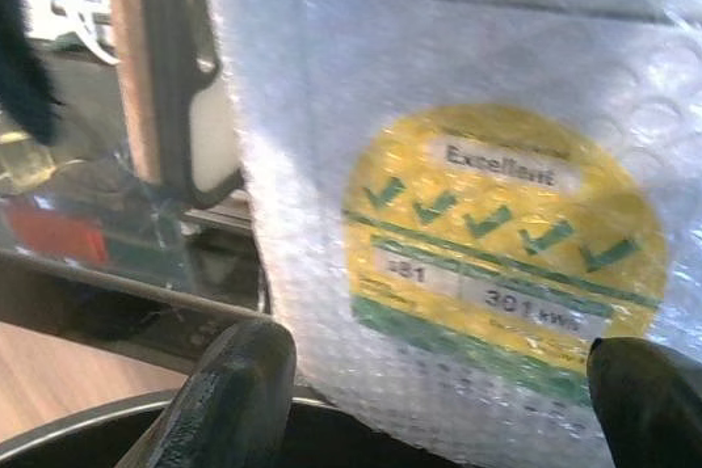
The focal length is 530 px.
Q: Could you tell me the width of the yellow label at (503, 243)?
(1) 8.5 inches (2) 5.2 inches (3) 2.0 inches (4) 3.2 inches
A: 4
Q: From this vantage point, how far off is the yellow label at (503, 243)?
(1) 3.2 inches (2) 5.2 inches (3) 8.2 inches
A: 2
